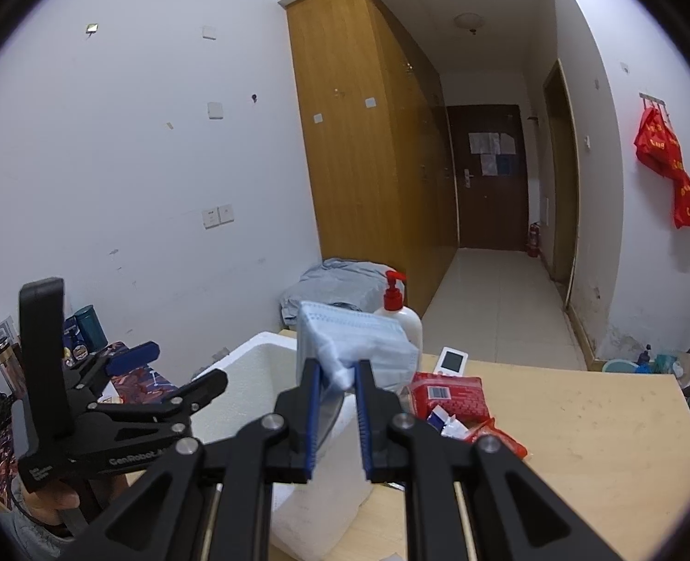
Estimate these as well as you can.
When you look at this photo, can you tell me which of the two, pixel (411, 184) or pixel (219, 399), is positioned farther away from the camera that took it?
Pixel (411, 184)
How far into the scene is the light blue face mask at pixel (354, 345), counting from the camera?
13.2 centimetres
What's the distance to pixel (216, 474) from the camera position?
5.8 centimetres
